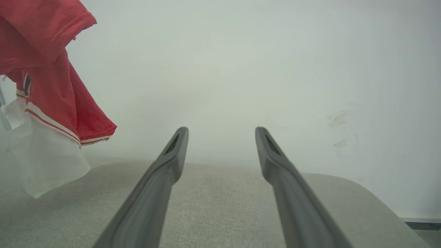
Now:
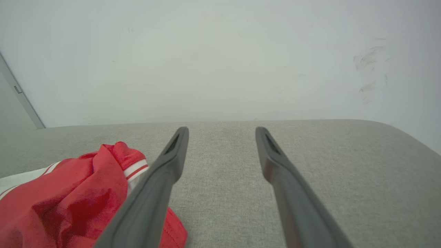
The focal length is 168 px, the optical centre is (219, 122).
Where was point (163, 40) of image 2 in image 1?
[159, 82]
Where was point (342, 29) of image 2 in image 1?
[317, 92]
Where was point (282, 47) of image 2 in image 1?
[266, 101]
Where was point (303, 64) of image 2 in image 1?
[283, 118]
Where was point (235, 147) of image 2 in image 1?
[214, 199]
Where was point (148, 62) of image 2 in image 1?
[141, 98]
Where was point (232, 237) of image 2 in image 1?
out of view
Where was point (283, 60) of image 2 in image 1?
[266, 112]
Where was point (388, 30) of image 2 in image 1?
[357, 97]
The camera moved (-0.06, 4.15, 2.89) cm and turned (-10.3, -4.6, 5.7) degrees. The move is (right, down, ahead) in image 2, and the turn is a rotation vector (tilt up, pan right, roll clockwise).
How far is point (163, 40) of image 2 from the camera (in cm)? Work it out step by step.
In image 1: (159, 82)
Lens distortion: small
With the camera's turn undone = (159, 82) rotated by (10.3, 4.6, -5.7) degrees = (166, 56)
Parallax in y = 56 - 40 = 16 px
Pixels from centre = 56 - 122 = -66 px
Depth = (focal length * move down - pixels from centre * move ahead) / parallax = (168 * 4.15 - (-66) * 2.89) / 16 = (697.2 - (-190.74)) / 16 = 887.94 / 16 = 55.5 cm
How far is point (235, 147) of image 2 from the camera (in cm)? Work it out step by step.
In image 1: (214, 199)
Lens distortion: small
With the camera's turn undone = (214, 199) rotated by (10.3, 4.6, -5.7) degrees = (233, 165)
Parallax in y = 165 - 147 = 18 px
Pixels from centre = 165 - 122 = 43 px
Depth = (focal length * move down - pixels from centre * move ahead) / parallax = (168 * 4.15 - 43 * 2.89) / 18 = (697.2 - 124.27) / 18 = 572.93 / 18 = 31.8 cm
